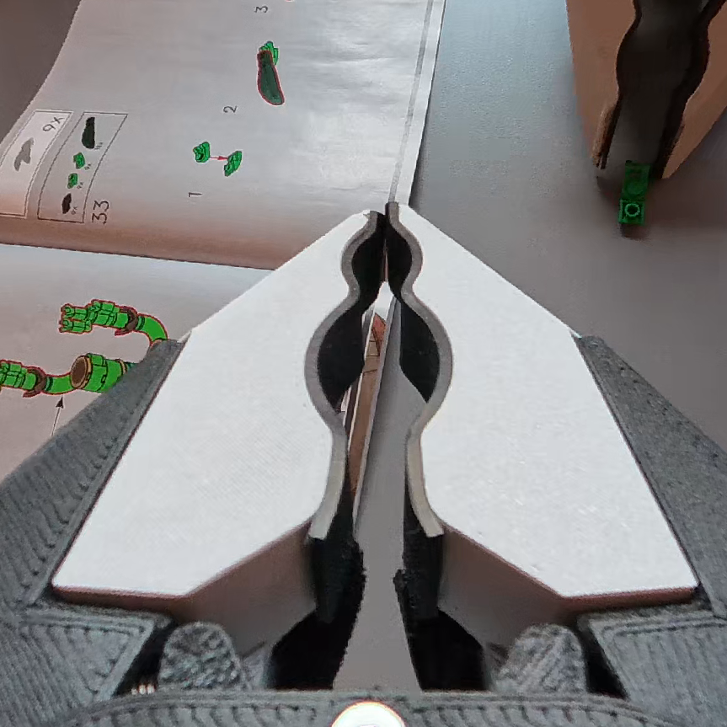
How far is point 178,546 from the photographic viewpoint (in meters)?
0.073

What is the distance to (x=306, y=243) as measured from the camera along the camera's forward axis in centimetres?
24.3

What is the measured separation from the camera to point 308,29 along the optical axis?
27.5 centimetres

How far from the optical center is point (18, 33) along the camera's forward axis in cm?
31.1

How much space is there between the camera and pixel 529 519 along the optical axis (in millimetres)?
73

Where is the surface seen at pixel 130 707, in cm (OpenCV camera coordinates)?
(-1.8, 2.6, 5.8)

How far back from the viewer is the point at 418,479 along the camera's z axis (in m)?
0.078

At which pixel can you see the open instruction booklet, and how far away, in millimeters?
(247, 61), 278 millimeters

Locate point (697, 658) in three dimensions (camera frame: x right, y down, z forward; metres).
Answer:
(0.029, 0.025, 0.062)

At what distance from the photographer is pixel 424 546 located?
7.7 cm

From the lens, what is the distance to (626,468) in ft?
0.254
